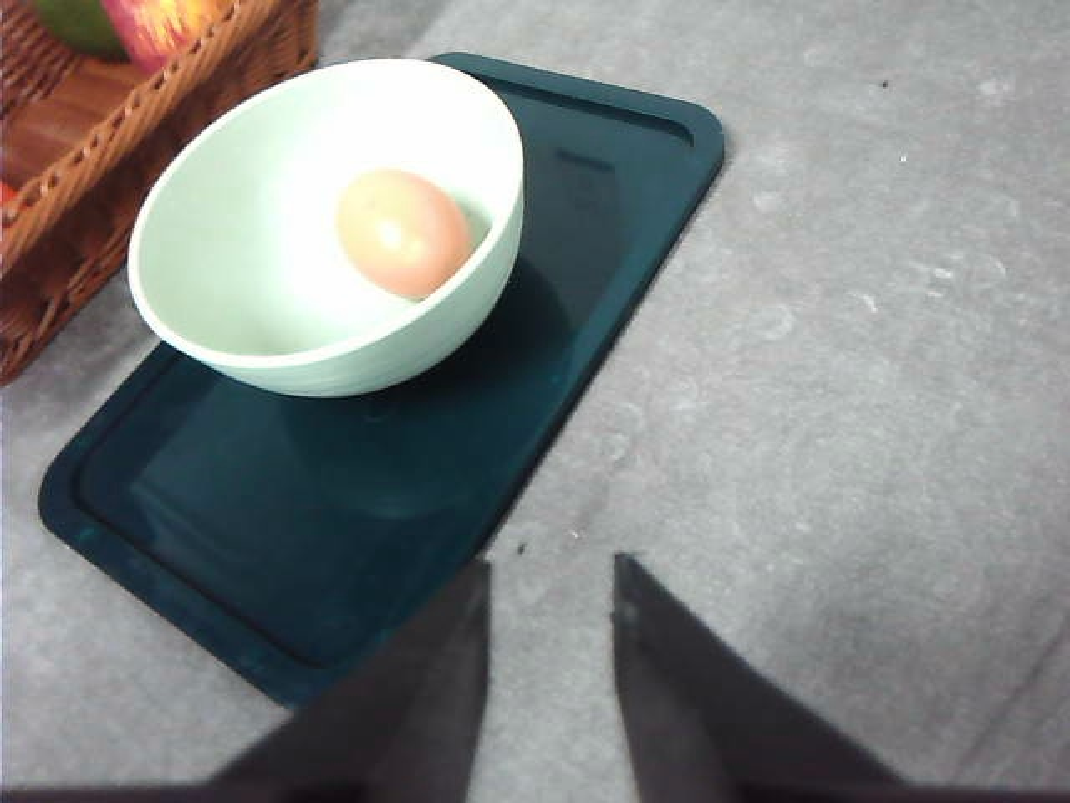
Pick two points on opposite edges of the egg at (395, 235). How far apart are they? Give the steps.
Real size: about 3.9 cm
Opposite edges: (360, 270), (441, 190)
Apparent size = sqrt((441 - 360)^2 + (270 - 190)^2) = 114 px
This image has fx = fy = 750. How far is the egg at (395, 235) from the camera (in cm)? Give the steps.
Depth = focal length * real size / apparent size = 750 * 3.9 / 114 = 25.7 cm
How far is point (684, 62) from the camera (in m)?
0.34
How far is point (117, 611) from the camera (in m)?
0.25
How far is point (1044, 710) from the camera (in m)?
0.19
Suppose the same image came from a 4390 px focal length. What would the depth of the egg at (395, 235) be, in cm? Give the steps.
Depth = focal length * real size / apparent size = 4390 * 3.9 / 114 = 150.2 cm
